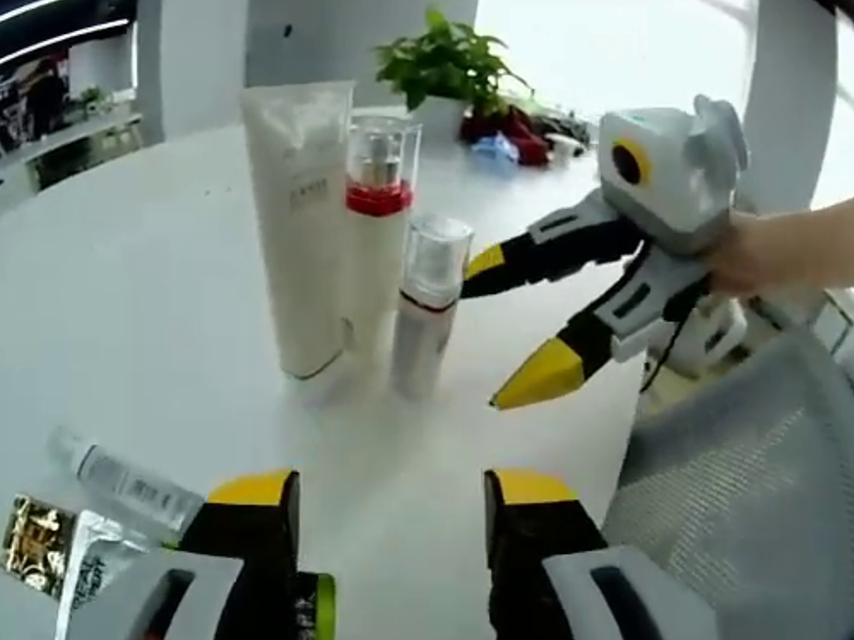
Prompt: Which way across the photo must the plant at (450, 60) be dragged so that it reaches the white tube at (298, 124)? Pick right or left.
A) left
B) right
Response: A)

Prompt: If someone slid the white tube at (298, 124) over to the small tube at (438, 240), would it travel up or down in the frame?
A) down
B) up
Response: A)

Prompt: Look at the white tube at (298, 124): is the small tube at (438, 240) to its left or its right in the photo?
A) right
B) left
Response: A)

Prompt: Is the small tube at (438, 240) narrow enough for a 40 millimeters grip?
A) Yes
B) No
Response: A)

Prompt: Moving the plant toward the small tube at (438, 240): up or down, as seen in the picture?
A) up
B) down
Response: B)

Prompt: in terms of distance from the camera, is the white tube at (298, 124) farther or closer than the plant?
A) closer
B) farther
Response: A)

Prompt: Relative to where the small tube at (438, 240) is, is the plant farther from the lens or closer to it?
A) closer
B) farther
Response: B)

